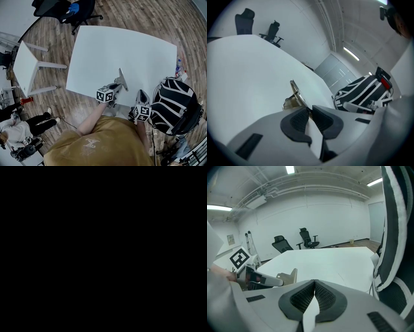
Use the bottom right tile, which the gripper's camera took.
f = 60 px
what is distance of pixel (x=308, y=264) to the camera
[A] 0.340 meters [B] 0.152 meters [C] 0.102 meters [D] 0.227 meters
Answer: A
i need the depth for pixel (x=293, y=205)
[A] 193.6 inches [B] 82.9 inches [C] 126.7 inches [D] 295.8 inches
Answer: B
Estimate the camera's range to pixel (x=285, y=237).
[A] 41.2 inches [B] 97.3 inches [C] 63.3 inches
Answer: B
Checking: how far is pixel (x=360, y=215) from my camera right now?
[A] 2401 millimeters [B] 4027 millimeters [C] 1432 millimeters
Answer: A
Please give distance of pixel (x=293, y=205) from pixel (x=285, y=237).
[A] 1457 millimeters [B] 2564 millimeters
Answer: A
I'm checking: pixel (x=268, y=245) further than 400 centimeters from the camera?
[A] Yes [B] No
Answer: B
